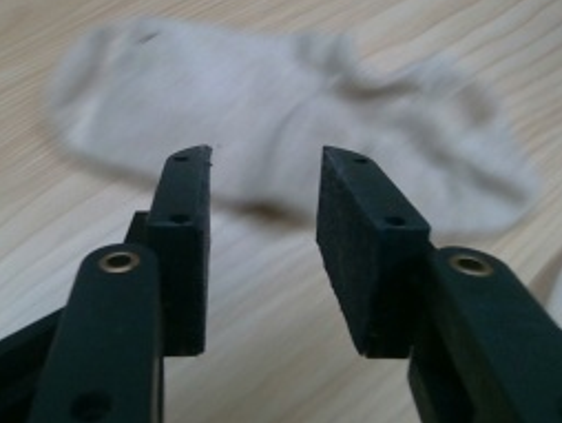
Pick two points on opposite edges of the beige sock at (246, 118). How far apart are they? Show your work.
Real size ≈ 17.9 cm
Opposite edges: (52, 96), (518, 149)
Size in the image = √((518 - 52)² + (149 - 96)²) = 469 px
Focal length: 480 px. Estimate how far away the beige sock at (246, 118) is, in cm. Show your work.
Distance from the camera = focal length · real size / size in the image = 480 · 17.9 / 469 = 18.3 cm
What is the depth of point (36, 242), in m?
0.161
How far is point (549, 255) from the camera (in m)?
0.153
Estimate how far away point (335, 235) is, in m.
0.097
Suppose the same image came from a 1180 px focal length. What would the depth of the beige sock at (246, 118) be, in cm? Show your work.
Distance from the camera = focal length · real size / size in the image = 1180 · 17.9 / 469 = 45.0 cm
